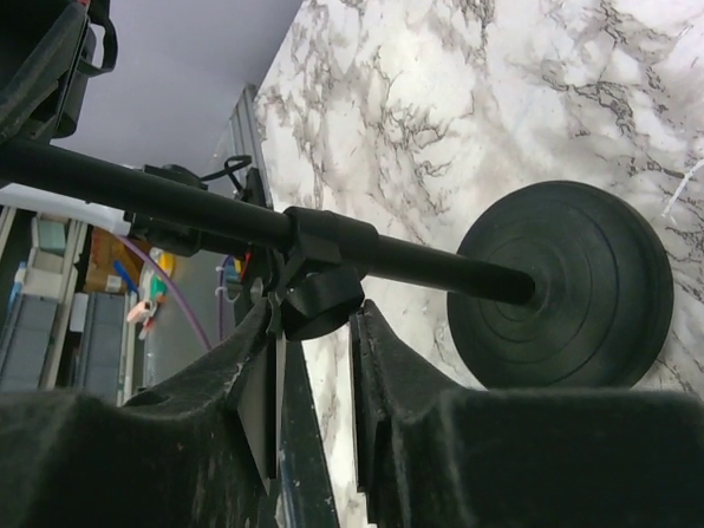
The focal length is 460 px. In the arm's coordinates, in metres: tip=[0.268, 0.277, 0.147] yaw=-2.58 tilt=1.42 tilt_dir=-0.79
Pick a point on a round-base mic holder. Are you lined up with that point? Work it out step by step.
Round-base mic holder: at (591, 327)
Spot straight below the gripper: (536, 350)
Offset right in the image ≈ 0.027 m
Offset up in the image ≈ 0.005 m
Image right, in the arm's axes = (cos(yaw), sin(yaw)) = (cos(-2.58), sin(-2.58)) = (-0.846, -0.533)
Image up, in the arm's axes = (-sin(yaw), cos(yaw)) = (0.533, -0.846)
Move = offset right × image right + offset up × image up = 0.027 × (-0.846, -0.533) + 0.005 × (0.533, -0.846) = (-0.020, -0.019) m
New position = tip + move = (0.268, 0.277) + (-0.020, -0.019) = (0.248, 0.258) m
Distance to move = √((-0.020)² + (-0.019)²) = 0.028 m
Lined up (within 0.02 m)? 0.028 ≥ 0.02, so no
